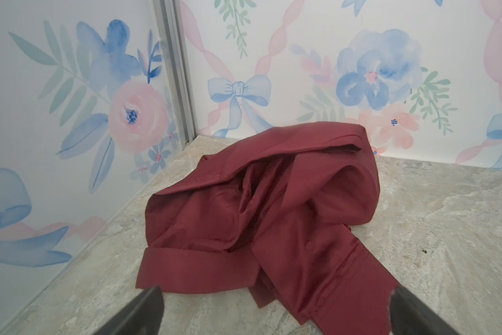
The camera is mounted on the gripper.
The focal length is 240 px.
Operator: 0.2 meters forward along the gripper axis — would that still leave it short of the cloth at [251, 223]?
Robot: Nope.
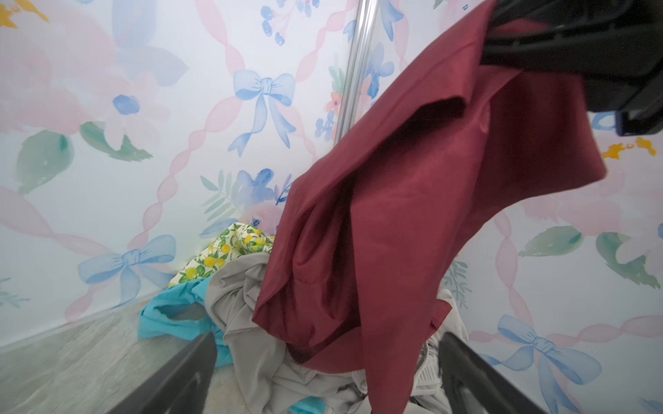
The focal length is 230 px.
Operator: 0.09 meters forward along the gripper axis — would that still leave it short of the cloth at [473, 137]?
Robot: Nope.
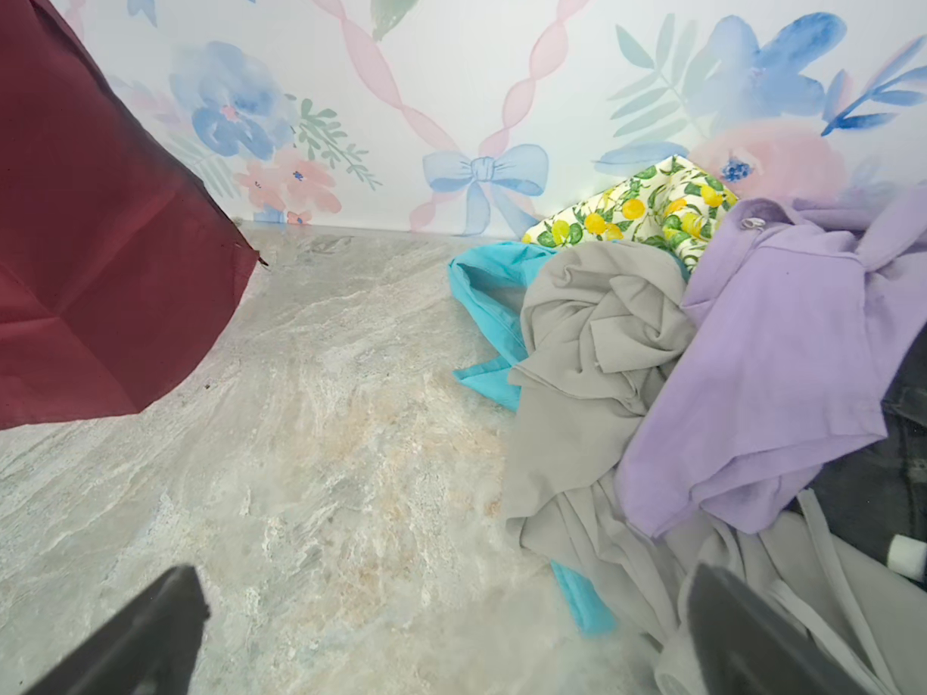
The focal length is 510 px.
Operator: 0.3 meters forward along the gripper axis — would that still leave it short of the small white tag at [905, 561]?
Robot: Nope.
